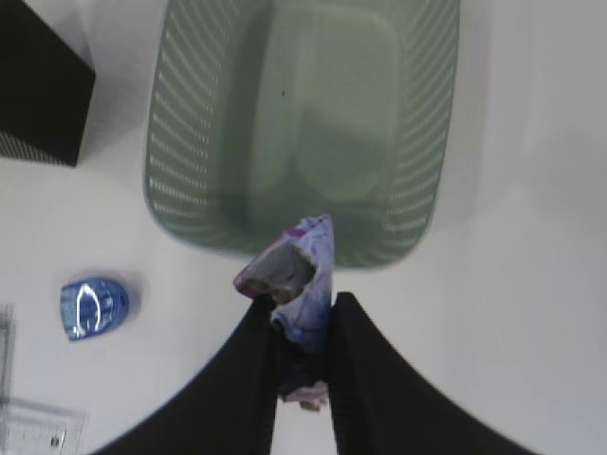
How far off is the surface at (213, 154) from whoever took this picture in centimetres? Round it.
33 cm
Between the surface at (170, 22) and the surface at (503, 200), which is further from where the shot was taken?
the surface at (503, 200)
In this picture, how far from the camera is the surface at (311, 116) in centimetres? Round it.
33 cm
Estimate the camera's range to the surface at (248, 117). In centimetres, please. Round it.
33 cm
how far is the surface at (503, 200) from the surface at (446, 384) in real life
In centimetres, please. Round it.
13 cm
